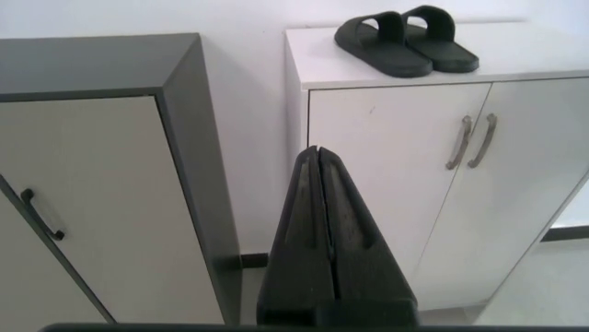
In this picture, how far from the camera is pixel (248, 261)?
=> Close to 0.996 m.
